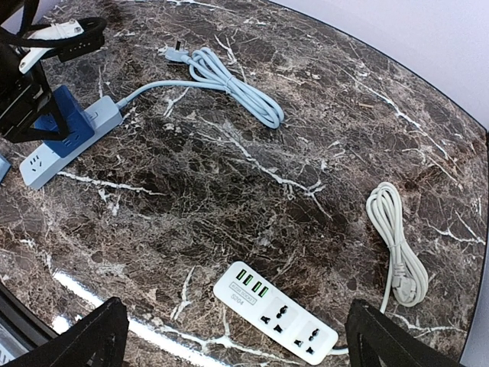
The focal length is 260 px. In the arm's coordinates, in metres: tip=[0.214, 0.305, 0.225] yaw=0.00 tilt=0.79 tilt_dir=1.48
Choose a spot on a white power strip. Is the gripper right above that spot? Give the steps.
White power strip: pixel (245, 290)
Where the gripper would land: (222, 288)
Error right in the picture ~ 0.025 m
Error up in the picture ~ -0.003 m
Picture right, in the arm's axes = (cos(yaw), sin(yaw)) = (cos(0.00), sin(0.00)) = (1.000, 0.000)
Picture up, in the arm's axes = (-sin(yaw), cos(yaw)) = (0.000, 1.000)
Move = error right * picture right + error up * picture up = 0.025 * (1.000, 0.000) + (-0.003) * (0.000, 1.000) = (0.025, -0.003) m
Target = tip + move = (0.214, 0.305) + (0.025, -0.003) = (0.239, 0.302) m
Length of the move = sqrt(0.025**2 + (-0.003)**2) = 0.025 m
Lined up (within 0.02 m)? 0.025 >= 0.02, so no
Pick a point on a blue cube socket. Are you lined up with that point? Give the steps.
Blue cube socket: pixel (77, 118)
Where the gripper would land: (222, 288)
Error right in the picture ~ -0.181 m
Error up in the picture ~ 0.181 m
Picture right, in the arm's axes = (cos(yaw), sin(yaw)) = (cos(0.00), sin(0.00)) = (1.000, 0.000)
Picture up, in the arm's axes = (-sin(yaw), cos(yaw)) = (0.000, 1.000)
Move = error right * picture right + error up * picture up = -0.181 * (1.000, 0.000) + 0.181 * (0.000, 1.000) = (-0.181, 0.181) m
Target = tip + move = (0.214, 0.305) + (-0.181, 0.181) = (0.033, 0.486) m
Length of the move = sqrt((-0.181)**2 + 0.181**2) = 0.256 m
Lined up (within 0.02 m)? 0.256 >= 0.02, so no
